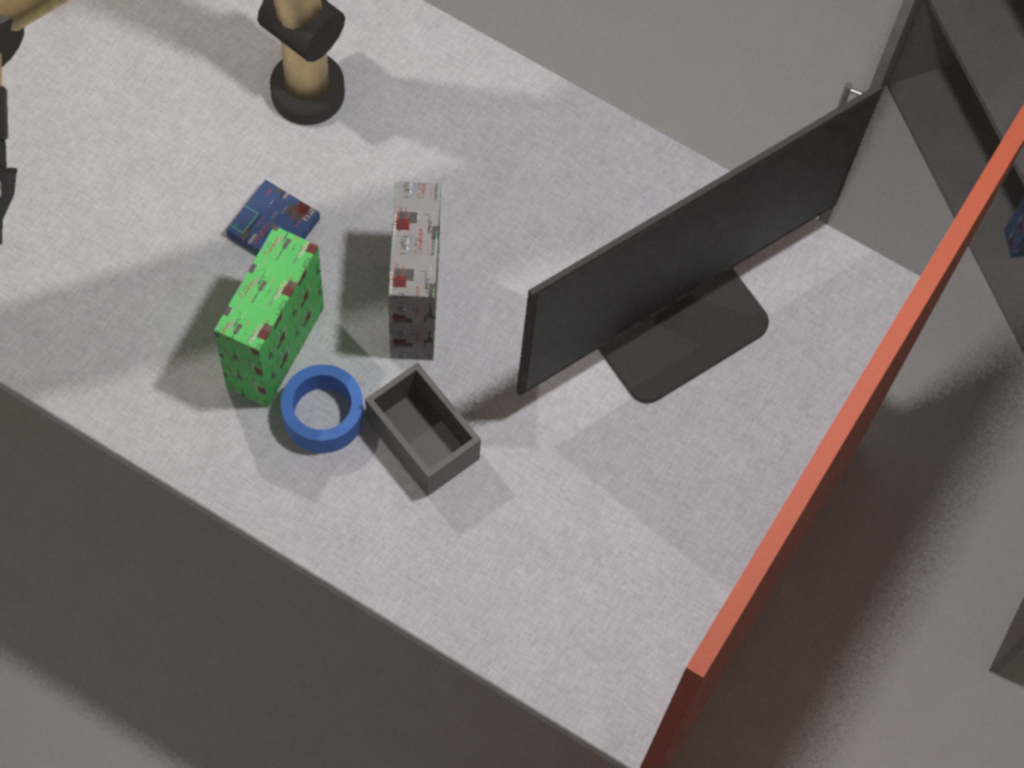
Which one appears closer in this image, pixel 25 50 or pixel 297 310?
pixel 297 310

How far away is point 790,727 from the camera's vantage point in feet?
11.05

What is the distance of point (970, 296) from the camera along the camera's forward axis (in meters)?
3.66

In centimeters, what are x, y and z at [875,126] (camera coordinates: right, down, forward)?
(63.2, -44.8, 377.2)

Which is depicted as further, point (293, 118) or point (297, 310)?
point (293, 118)

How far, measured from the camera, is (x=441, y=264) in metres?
2.93

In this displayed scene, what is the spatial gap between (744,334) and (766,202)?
0.809 ft

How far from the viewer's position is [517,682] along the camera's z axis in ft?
8.93

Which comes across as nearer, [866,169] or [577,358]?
[577,358]

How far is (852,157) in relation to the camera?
2.77 metres

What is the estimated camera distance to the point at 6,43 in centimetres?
249.4

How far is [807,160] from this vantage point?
2672mm

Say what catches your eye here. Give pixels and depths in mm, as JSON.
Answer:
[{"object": "box", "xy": [414, 270], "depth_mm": 2701}]

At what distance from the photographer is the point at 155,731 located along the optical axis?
3.32m

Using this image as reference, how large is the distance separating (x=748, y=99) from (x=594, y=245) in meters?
0.93

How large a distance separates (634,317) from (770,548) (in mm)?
633

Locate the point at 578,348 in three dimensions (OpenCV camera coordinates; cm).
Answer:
(8.5, -4.5, 275.9)

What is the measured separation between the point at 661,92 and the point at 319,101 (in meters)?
0.97
